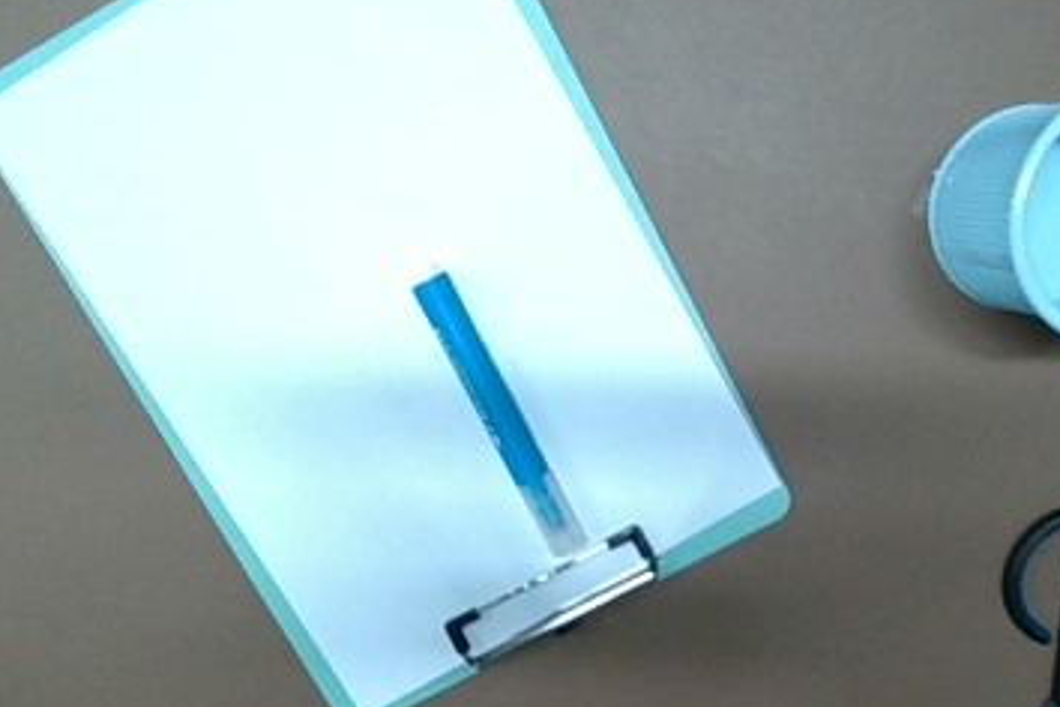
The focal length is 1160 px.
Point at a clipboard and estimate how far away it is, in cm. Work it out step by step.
Location: (366, 247)
Opposite edges: (153, 421), (617, 159)
Span in pixels = √((617 − 153)² + (421 − 159)²) = 533 px
Physical span ≈ 22.2 cm
Depth = focal length × physical span / span in pixels = 1160 × 22.2 / 533 = 48.3 cm
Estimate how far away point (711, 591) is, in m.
0.508
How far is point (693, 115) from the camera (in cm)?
46.4
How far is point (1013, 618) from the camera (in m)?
0.511
